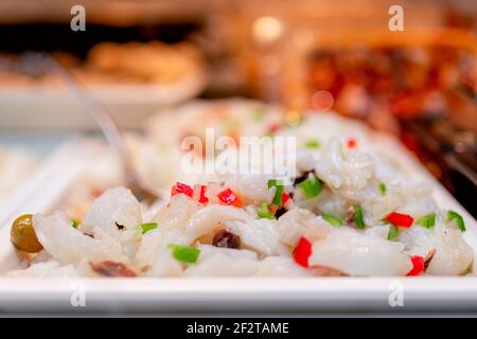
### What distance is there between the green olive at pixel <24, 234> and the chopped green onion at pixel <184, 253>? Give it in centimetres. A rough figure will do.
10 cm

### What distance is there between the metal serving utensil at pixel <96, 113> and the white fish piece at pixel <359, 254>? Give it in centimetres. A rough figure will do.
33 cm

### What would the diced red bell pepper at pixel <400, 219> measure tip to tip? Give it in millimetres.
15 mm

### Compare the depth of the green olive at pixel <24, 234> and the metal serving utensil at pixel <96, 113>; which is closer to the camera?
the green olive

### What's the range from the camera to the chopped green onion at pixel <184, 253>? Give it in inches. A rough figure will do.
20 in

